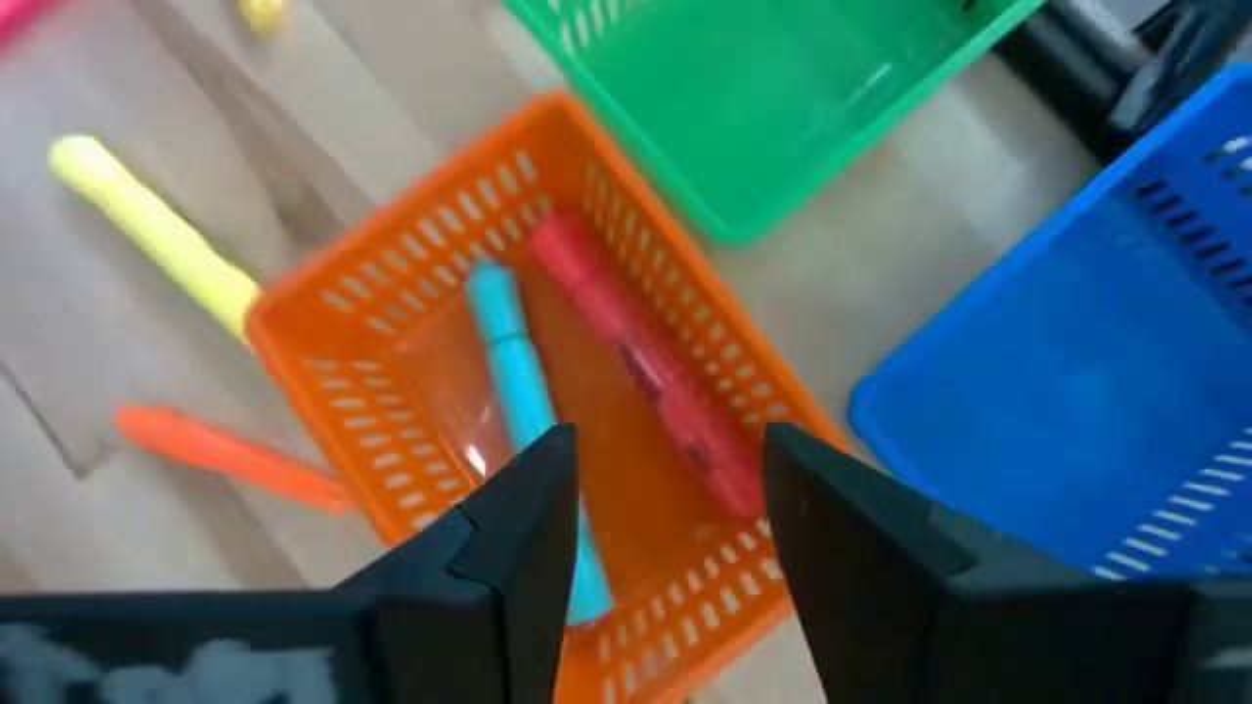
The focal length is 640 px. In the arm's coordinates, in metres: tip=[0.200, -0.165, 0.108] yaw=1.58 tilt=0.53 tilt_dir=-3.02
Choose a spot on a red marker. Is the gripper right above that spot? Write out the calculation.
Red marker: at (646, 382)
Going straight down, the gripper lands at: (674, 453)
Offset right in the image ~ -0.009 m
Offset up in the image ~ 0.023 m
Image right, in the arm's axes = (cos(yaw), sin(yaw)) = (cos(1.58), sin(1.58)) = (-0.009, 1.000)
Image up, in the arm's axes = (-sin(yaw), cos(yaw)) = (-1.000, -0.009)
Move = offset right * image right + offset up * image up = -0.009 * (-0.009, 1.000) + 0.023 * (-1.000, -0.009) = (-0.023, -0.009) m
Target = tip + move = (0.200, -0.165) + (-0.023, -0.009) = (0.177, -0.174) m
Distance to move = sqrt((-0.023)**2 + (-0.009)**2) = 0.025 m
Lined up (within 0.02 m)? 0.025 >= 0.02, so no
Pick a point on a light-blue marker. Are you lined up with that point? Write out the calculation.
Light-blue marker: at (523, 409)
Going straight down, the gripper lands at: (674, 453)
Offset right in the image ~ -0.048 m
Offset up in the image ~ 0.013 m
Image right, in the arm's axes = (cos(yaw), sin(yaw)) = (cos(1.58), sin(1.58)) = (-0.009, 1.000)
Image up, in the arm's axes = (-sin(yaw), cos(yaw)) = (-1.000, -0.009)
Move = offset right * image right + offset up * image up = -0.048 * (-0.009, 1.000) + 0.013 * (-1.000, -0.009) = (-0.013, -0.048) m
Target = tip + move = (0.200, -0.165) + (-0.013, -0.048) = (0.187, -0.213) m
Distance to move = sqrt((-0.013)**2 + (-0.048)**2) = 0.050 m
Lined up (within 0.02 m)? 0.050 >= 0.02, so no
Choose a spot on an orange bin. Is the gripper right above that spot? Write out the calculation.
Orange bin: at (335, 294)
Going straight down, the gripper lands at: (674, 453)
Offset right in the image ~ -0.099 m
Offset up in the image ~ 0.046 m
Image right, in the arm's axes = (cos(yaw), sin(yaw)) = (cos(1.58), sin(1.58)) = (-0.009, 1.000)
Image up, in the arm's axes = (-sin(yaw), cos(yaw)) = (-1.000, -0.009)
Move = offset right * image right + offset up * image up = -0.099 * (-0.009, 1.000) + 0.046 * (-1.000, -0.009) = (-0.045, -0.099) m
Target = tip + move = (0.200, -0.165) + (-0.045, -0.099) = (0.155, -0.264) m
Distance to move = sqrt((-0.045)**2 + (-0.099)**2) = 0.109 m
Lined up (within 0.02 m)? 0.109 >= 0.02, so no
